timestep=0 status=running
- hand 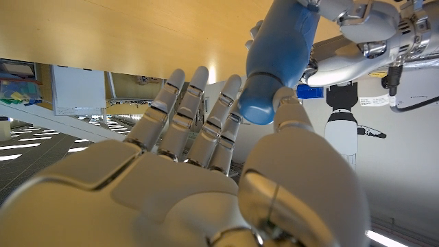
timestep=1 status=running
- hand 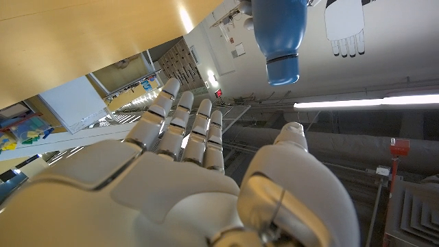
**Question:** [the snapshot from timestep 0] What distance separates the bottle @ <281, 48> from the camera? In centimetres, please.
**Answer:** About 16.3cm from the camera.

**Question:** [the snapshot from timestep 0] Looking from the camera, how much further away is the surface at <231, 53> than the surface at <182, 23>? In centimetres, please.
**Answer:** Approximately 42.3cm.

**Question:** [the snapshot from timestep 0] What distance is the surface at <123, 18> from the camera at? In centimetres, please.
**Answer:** Roughly 66.7cm.

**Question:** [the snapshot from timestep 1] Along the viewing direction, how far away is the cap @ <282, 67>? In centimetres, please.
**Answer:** Close to 22.2cm.

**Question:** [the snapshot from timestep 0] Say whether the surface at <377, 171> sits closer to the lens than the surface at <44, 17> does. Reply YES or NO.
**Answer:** NO

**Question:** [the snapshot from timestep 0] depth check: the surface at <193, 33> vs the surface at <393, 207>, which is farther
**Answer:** The surface at <393, 207> is the farther one.

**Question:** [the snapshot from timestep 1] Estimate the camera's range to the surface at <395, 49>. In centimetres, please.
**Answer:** 323.6cm, roughly.

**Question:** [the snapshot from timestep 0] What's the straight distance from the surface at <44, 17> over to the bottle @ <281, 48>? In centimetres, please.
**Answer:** roughly 99.8cm

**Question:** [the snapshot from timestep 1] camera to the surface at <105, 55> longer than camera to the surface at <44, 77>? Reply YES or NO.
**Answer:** YES

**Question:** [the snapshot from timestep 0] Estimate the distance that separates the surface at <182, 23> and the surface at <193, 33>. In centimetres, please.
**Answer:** Straight line: 11.3cm.

